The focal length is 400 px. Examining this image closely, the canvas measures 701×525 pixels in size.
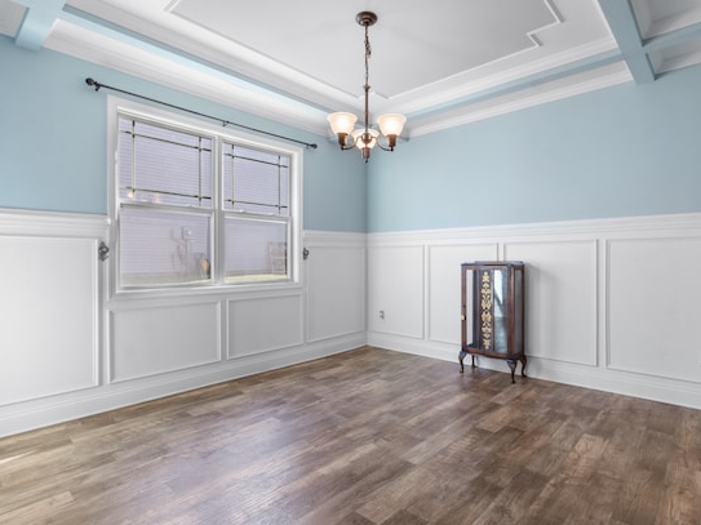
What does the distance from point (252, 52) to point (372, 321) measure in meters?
3.34

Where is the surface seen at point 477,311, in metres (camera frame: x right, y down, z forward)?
(1.26, 0.49, 3.93)

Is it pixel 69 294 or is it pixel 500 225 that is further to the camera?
pixel 500 225

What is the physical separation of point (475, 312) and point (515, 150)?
1.67 meters

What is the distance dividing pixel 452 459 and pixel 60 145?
3.36 m

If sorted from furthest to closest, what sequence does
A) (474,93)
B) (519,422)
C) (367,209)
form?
1. (367,209)
2. (474,93)
3. (519,422)

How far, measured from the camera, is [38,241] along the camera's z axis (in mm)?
2841

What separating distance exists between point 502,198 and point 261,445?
10.4 ft

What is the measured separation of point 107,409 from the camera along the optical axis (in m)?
3.12

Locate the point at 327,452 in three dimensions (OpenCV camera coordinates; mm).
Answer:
(-134, 1136, 2408)

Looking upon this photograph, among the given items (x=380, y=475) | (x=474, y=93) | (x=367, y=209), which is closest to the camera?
(x=380, y=475)

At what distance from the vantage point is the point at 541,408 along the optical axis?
302 centimetres

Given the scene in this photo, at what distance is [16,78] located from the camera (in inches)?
109

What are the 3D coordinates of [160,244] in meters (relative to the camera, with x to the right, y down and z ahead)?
(-1.62, -0.16, 3.53)

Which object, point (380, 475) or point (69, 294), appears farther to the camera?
point (69, 294)

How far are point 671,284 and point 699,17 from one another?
1869 mm

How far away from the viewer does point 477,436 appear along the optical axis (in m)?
2.56

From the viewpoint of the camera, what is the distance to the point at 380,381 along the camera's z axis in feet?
12.3

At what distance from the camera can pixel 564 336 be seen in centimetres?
364

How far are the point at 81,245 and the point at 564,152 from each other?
4.10 meters

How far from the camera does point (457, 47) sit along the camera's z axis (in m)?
3.06

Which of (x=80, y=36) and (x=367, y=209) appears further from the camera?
(x=367, y=209)

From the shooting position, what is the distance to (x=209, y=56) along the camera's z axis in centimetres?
315
